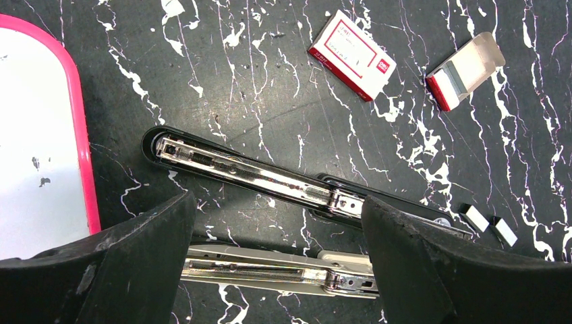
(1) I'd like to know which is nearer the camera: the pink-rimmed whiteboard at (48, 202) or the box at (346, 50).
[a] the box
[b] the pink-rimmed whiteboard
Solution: b
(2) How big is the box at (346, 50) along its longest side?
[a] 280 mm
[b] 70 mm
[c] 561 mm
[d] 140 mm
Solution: b
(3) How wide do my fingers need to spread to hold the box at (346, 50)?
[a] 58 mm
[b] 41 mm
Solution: b
